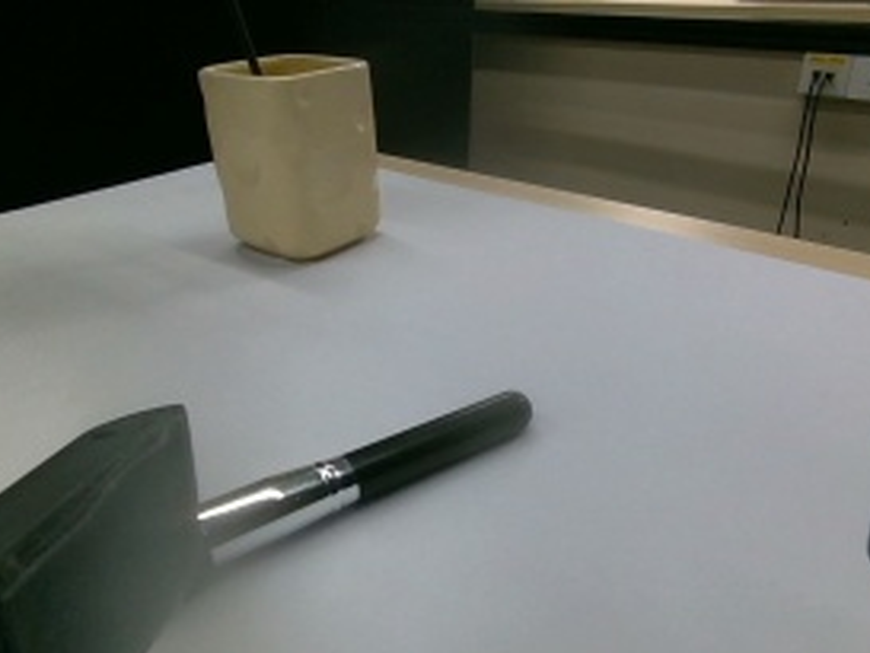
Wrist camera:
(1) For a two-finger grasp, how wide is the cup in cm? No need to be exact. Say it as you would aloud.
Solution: Ten centimetres.
